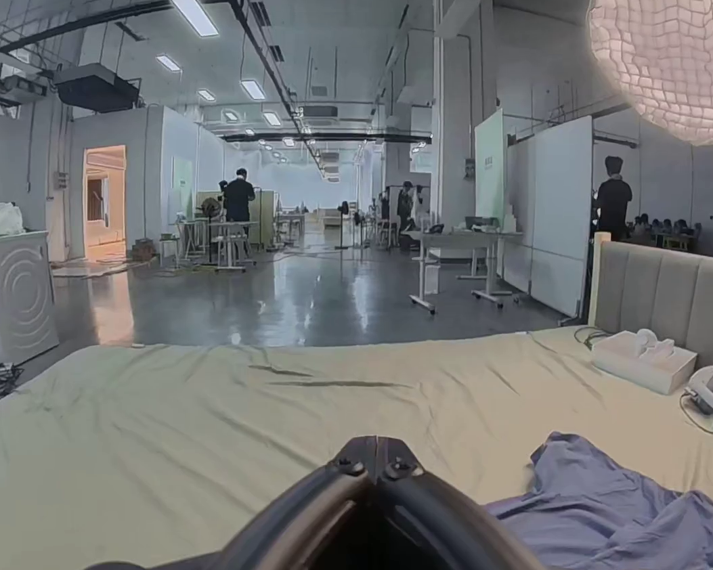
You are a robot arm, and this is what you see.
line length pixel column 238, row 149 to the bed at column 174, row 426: 742.7 centimetres.
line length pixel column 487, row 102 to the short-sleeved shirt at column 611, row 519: 681.8 centimetres.
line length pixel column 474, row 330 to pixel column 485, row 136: 274.3 centimetres.
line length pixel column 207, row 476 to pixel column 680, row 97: 180.0 centimetres.
